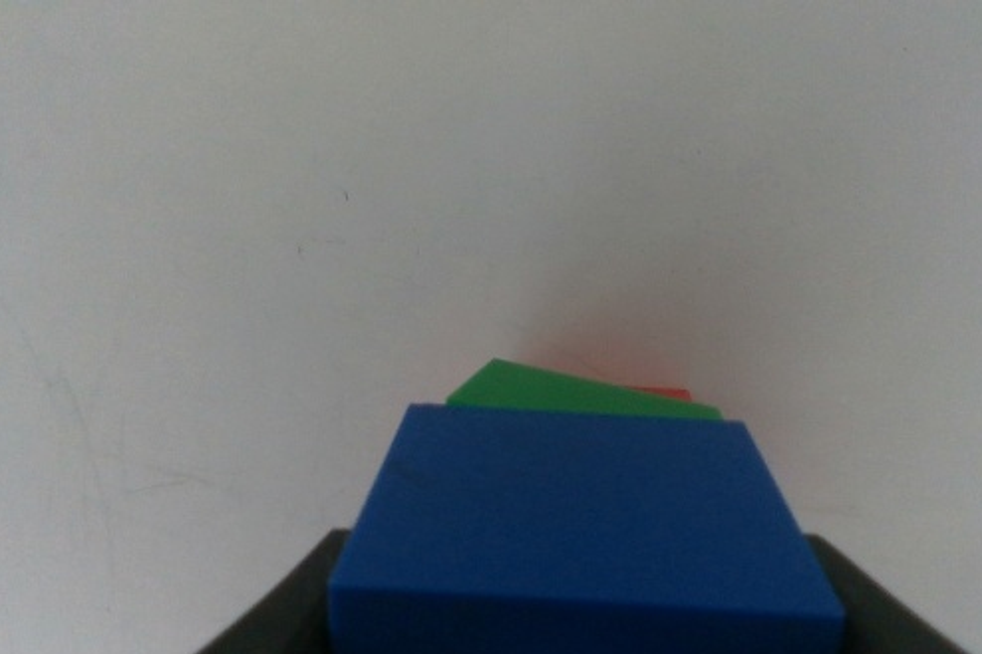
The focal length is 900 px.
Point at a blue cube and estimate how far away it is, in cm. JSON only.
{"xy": [577, 575], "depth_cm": 9.7}
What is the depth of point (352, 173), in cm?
23.8
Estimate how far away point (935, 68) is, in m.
0.224
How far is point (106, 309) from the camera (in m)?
0.247
